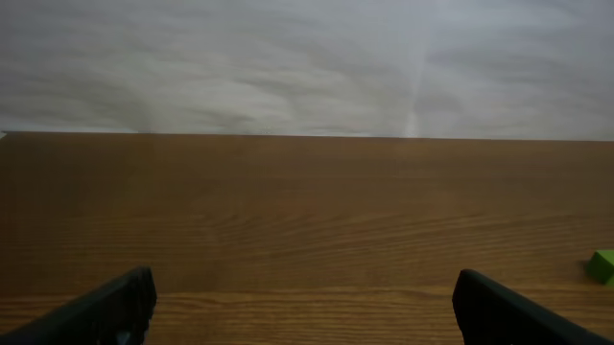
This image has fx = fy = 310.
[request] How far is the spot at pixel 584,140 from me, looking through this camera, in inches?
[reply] 26.9 inches
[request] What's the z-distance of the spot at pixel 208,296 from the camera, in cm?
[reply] 29.8 centimeters
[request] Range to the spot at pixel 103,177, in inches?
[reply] 18.9 inches
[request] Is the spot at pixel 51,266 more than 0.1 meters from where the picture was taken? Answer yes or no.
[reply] yes
